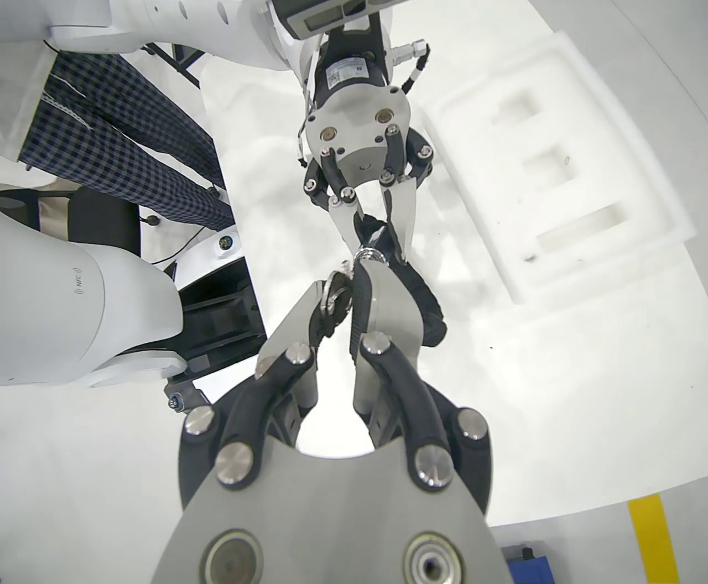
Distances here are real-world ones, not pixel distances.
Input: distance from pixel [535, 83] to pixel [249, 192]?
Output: 48.4 cm.
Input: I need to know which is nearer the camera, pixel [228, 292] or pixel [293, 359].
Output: Pixel [293, 359].
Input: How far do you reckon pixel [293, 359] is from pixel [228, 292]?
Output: 88.5 cm.
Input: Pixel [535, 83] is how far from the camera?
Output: 32.2 cm.
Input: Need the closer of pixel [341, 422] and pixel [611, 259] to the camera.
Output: Pixel [611, 259].
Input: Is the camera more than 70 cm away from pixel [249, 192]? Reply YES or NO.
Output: NO.
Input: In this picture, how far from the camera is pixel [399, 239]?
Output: 15.9 cm.
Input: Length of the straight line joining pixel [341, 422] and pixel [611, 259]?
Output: 43.0 cm.
